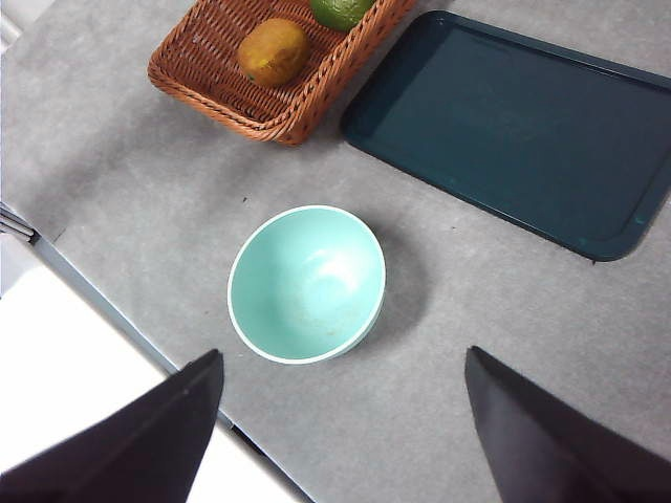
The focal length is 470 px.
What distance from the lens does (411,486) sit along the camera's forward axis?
319 mm

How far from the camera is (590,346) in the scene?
0.322 metres

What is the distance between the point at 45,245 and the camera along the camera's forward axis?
0.504m

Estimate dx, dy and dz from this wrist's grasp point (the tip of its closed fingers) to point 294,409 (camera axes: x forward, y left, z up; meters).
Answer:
(0.239, 0.039, -0.092)

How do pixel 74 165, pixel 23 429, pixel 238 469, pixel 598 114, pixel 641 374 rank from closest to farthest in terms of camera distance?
1. pixel 641 374
2. pixel 238 469
3. pixel 598 114
4. pixel 23 429
5. pixel 74 165

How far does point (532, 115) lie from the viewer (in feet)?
1.302

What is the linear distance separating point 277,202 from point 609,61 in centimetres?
30.8

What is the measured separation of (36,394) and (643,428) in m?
0.483

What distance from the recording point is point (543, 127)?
1.280ft

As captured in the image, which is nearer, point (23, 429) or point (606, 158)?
point (606, 158)

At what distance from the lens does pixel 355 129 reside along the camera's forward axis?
1.449ft

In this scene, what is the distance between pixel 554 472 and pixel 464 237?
30.6 cm

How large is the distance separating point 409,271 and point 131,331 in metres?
0.258

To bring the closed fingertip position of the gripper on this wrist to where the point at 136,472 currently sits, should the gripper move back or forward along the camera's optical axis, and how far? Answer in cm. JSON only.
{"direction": "back", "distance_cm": 4.2}

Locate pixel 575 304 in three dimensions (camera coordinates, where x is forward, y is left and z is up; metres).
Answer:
(0.335, -0.163, -0.038)

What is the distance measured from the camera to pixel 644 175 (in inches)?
13.87

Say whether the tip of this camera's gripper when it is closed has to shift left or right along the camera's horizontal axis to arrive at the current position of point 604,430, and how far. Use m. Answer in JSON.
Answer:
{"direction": "right", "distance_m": 0.044}

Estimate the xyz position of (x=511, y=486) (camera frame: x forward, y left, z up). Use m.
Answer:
(0.097, -0.034, -0.049)

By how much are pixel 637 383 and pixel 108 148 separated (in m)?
0.544

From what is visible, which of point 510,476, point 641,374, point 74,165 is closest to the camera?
point 510,476

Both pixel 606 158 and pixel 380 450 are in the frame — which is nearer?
pixel 380 450

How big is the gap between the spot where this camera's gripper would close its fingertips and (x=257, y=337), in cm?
22.9

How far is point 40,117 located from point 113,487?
25.48 inches

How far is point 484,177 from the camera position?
1.268 feet

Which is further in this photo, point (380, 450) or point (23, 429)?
point (23, 429)

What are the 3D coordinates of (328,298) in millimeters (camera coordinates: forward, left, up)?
(388, 12, -40)

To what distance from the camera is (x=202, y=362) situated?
11.2cm
